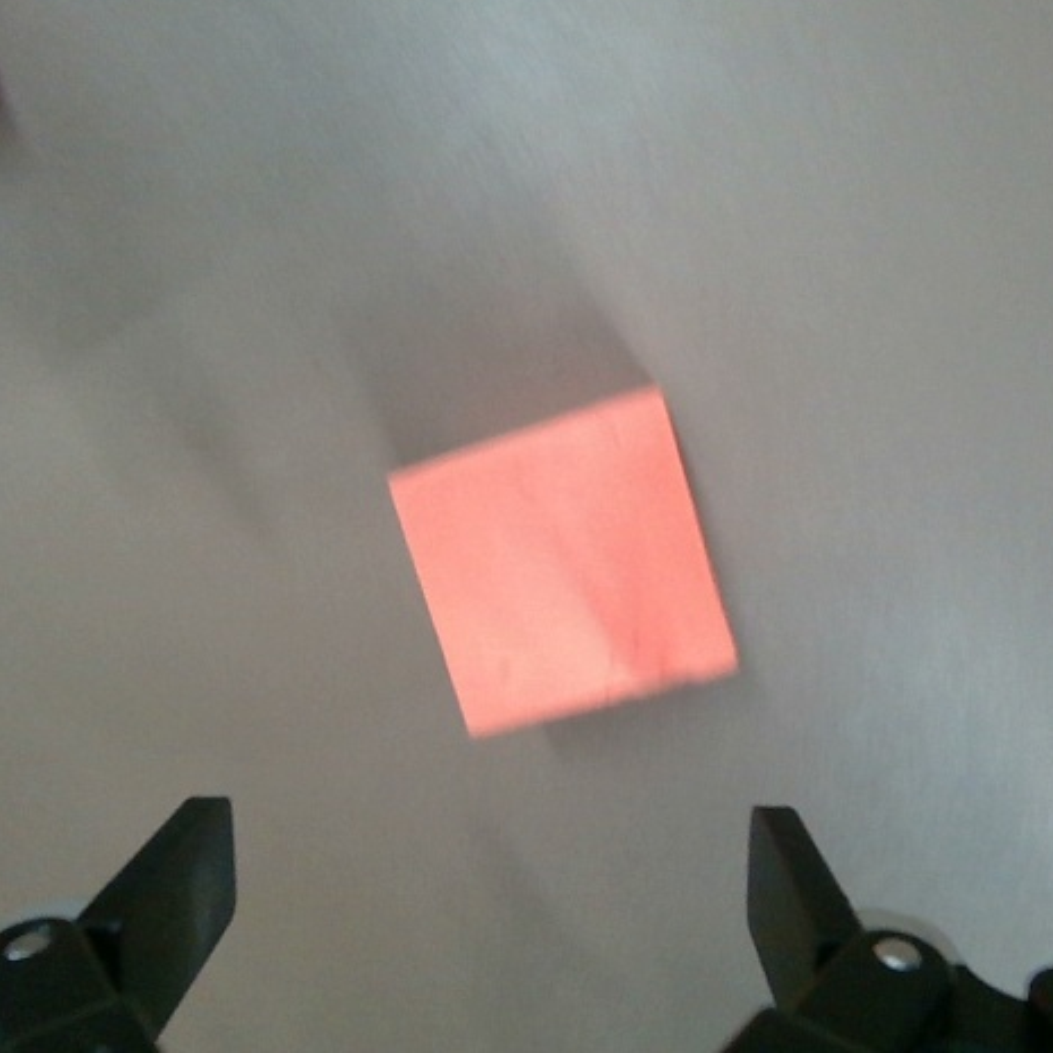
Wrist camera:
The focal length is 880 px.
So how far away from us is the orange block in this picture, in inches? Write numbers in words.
Seven inches.
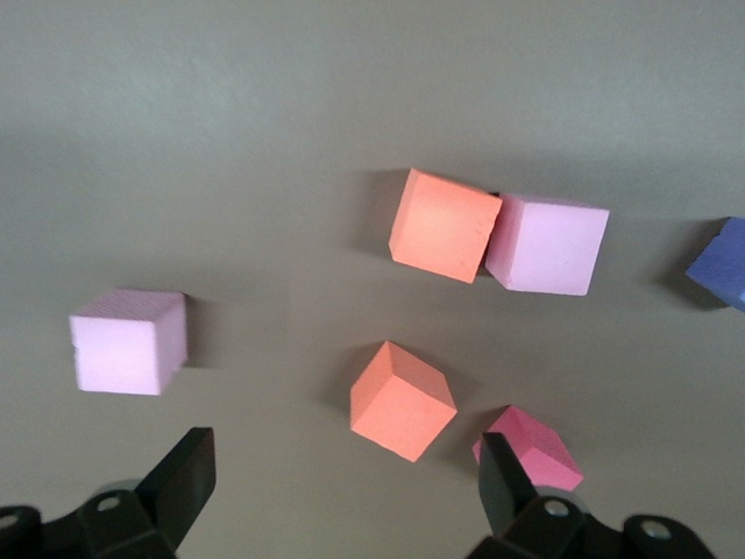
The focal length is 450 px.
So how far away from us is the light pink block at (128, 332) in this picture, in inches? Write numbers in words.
Thirteen inches.
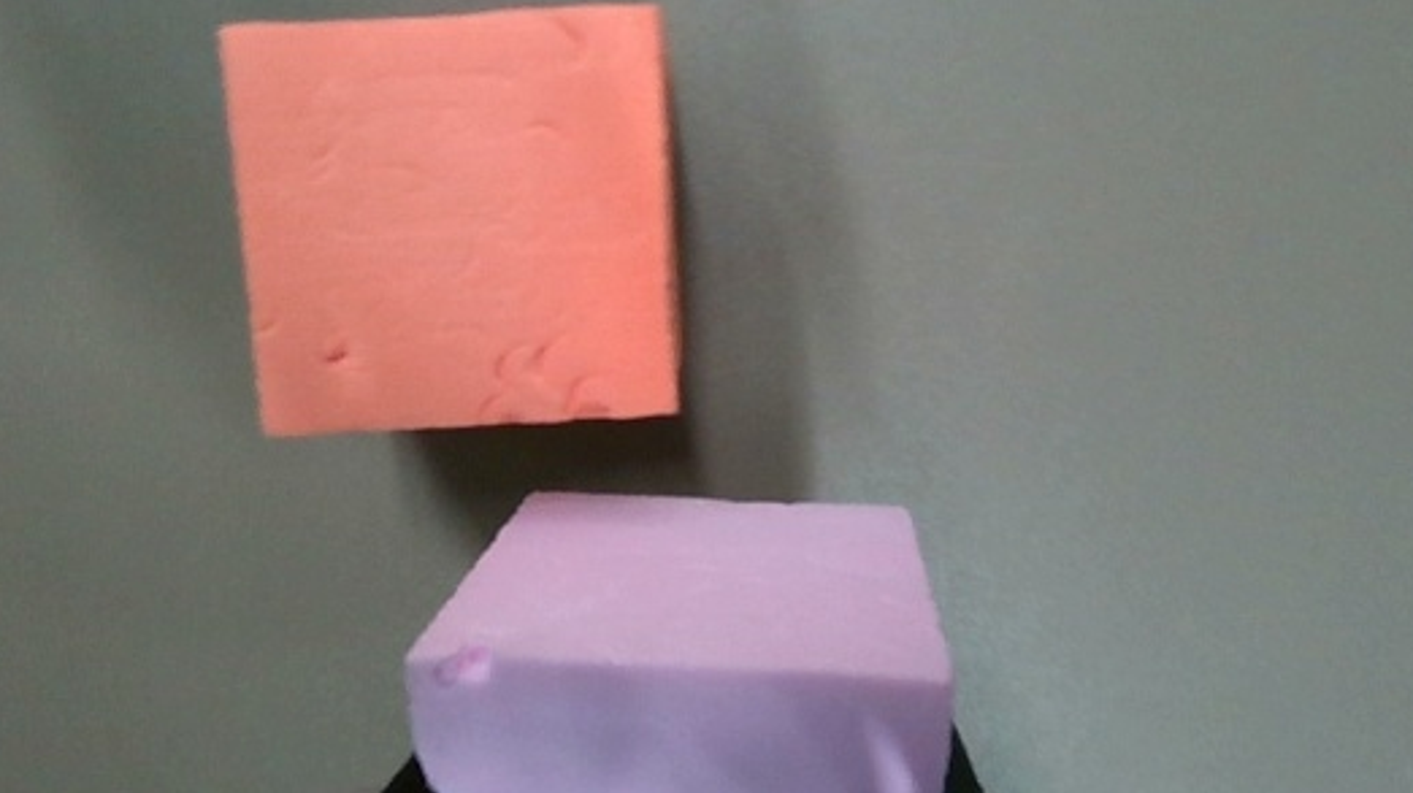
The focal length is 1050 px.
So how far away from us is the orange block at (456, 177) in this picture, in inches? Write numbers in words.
Six inches.
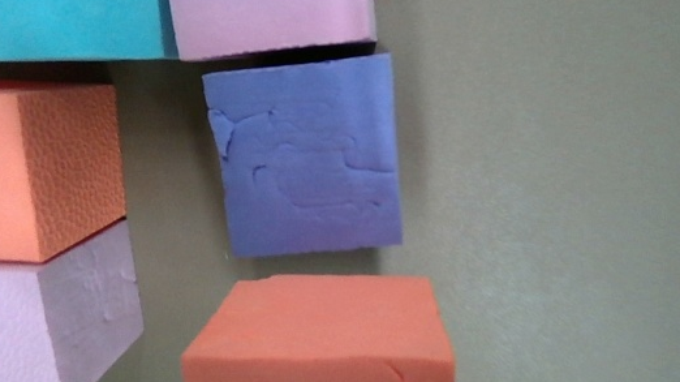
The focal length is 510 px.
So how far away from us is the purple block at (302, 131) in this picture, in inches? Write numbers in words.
Six inches.
